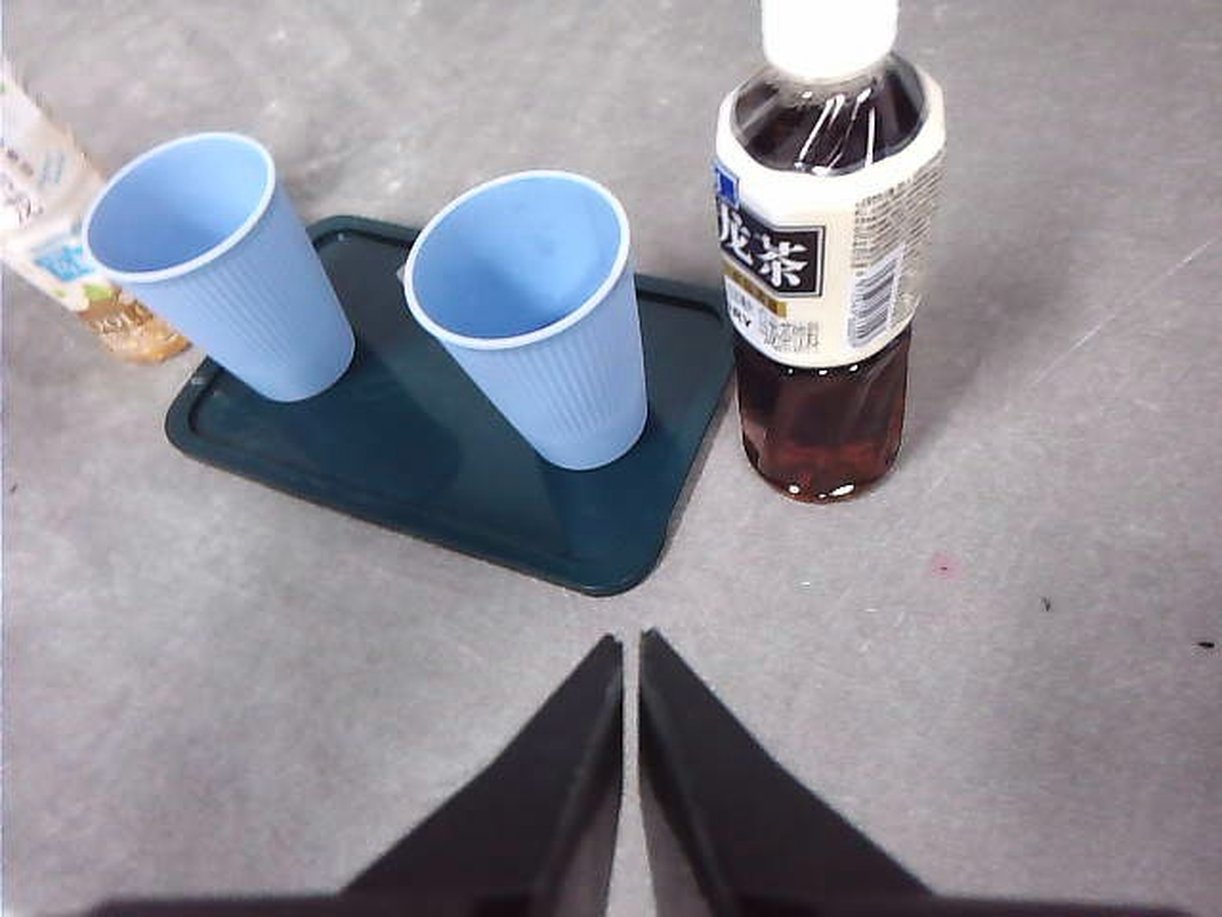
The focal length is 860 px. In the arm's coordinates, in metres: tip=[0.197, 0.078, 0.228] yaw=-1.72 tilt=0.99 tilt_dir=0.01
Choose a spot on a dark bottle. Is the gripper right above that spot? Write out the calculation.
Dark bottle: at (827, 247)
Spot straight below the gripper: (768, 887)
Gap right in the picture: about 0.042 m
Gap up in the picture: about 0.131 m
Picture right, in the arm's axes = (cos(yaw), sin(yaw)) = (cos(-1.72), sin(-1.72)) = (-0.149, -0.989)
Picture up, in the arm's axes = (-sin(yaw), cos(yaw)) = (0.989, -0.149)
Move = gap right * picture right + gap up * picture up = 0.042 * (-0.149, -0.989) + 0.131 * (0.989, -0.149) = (0.123, -0.061) m
New position = tip + move = (0.197, 0.078) + (0.123, -0.061) = (0.320, 0.017) m
Distance to move = sqrt(0.123^2 + (-0.061)^2) = 0.137 m
Lined up (within 0.02 m)? 0.137 >= 0.02, so no
